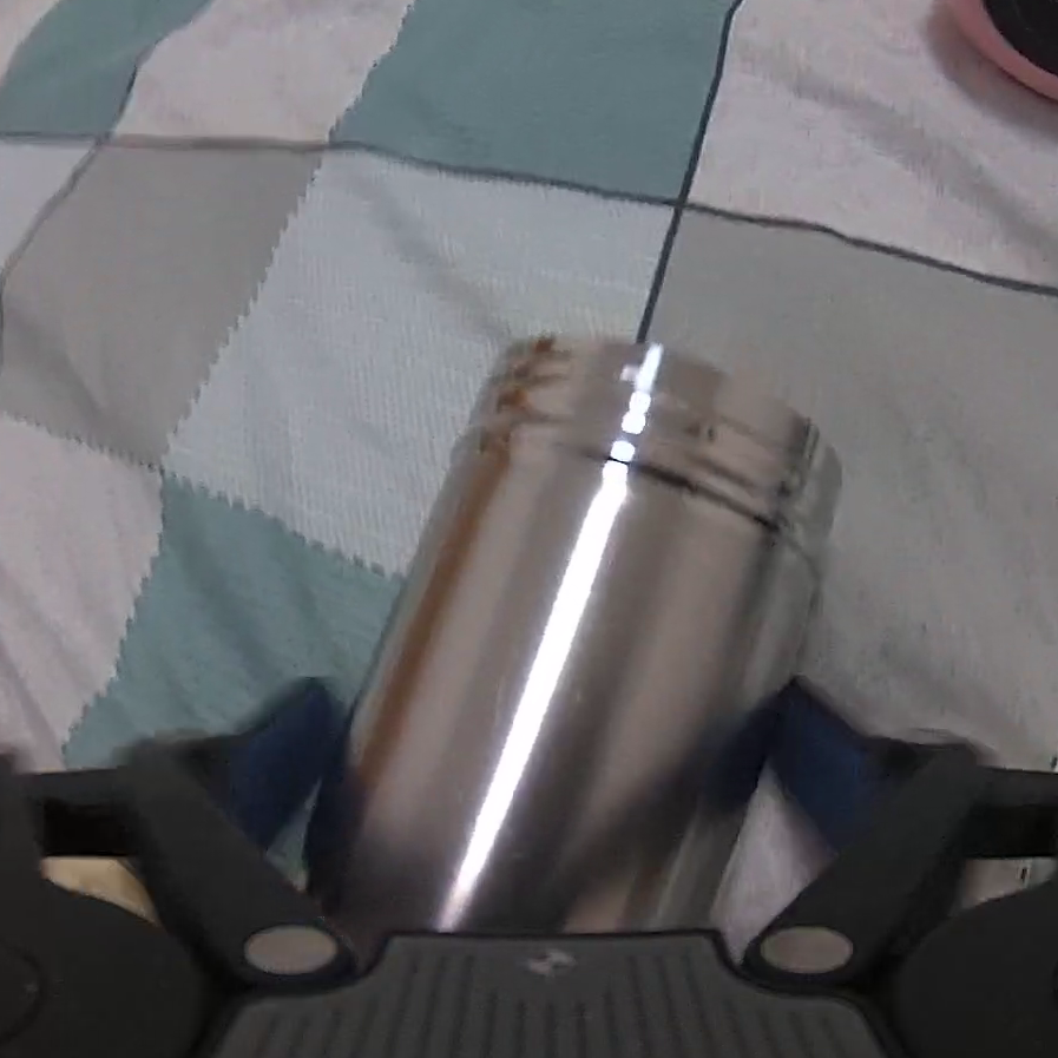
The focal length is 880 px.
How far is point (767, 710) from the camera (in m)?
0.11
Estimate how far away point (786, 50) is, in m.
0.22
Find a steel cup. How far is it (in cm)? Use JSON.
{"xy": [587, 637], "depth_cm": 10.6}
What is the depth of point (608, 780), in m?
0.10
